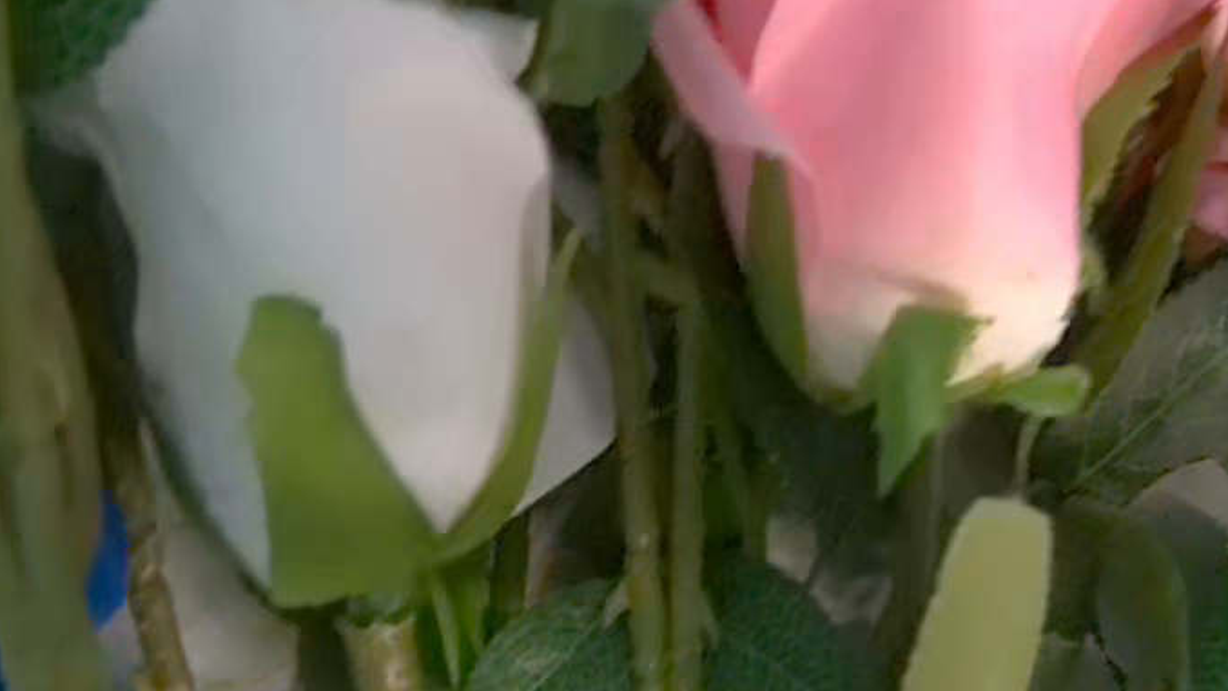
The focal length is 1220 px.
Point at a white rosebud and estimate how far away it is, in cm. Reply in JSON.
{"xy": [302, 118], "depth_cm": 10.3}
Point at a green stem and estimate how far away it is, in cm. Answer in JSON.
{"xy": [374, 641], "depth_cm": 13.2}
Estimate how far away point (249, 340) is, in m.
0.104
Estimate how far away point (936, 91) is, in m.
0.122
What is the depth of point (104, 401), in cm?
12.0
